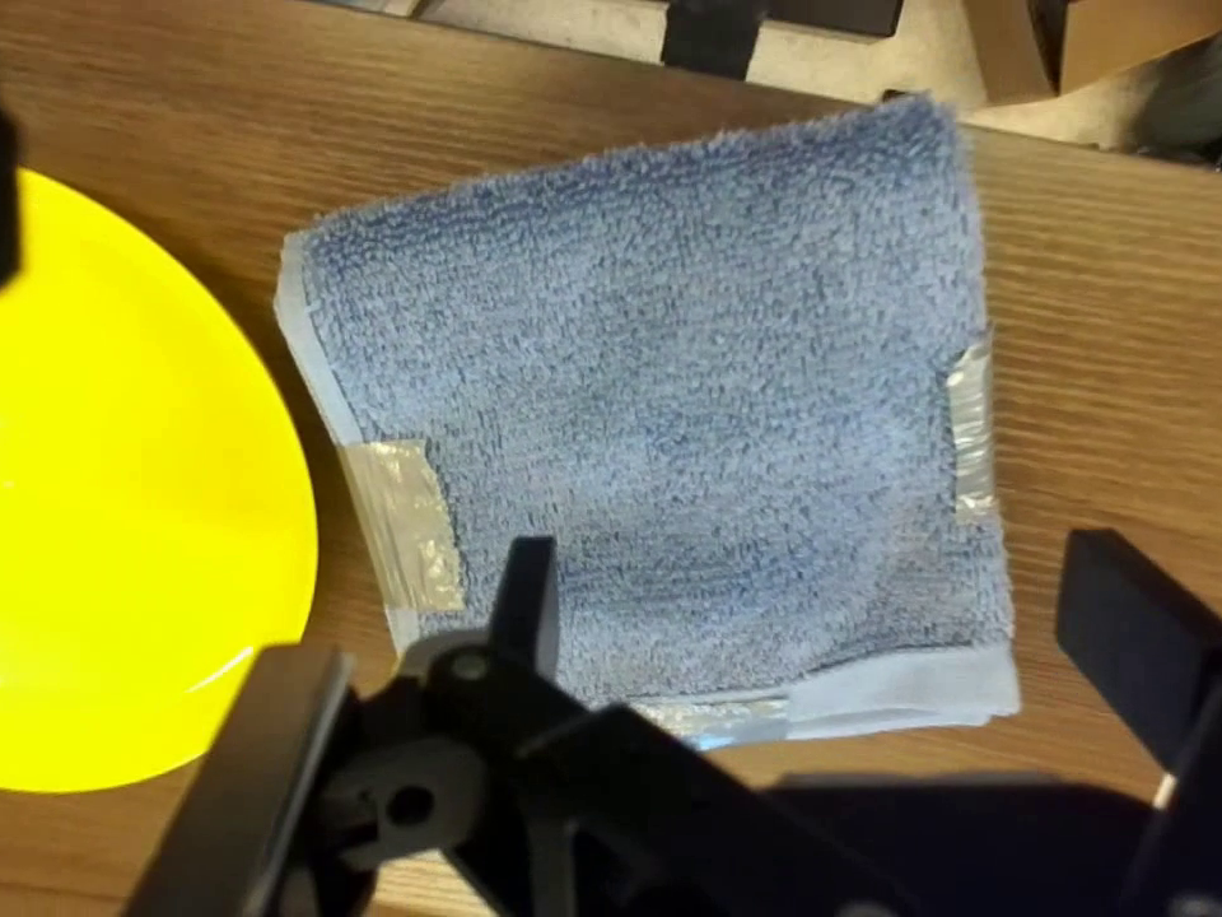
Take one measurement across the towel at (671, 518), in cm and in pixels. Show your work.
Physical size ≈ 17.4 cm
Opposite edges: (608, 153), (711, 744)
Apparent size = √((711 - 608)² + (744 - 153)²) = 600 px
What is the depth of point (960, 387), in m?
0.235
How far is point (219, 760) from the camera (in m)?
0.097
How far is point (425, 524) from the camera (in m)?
0.262
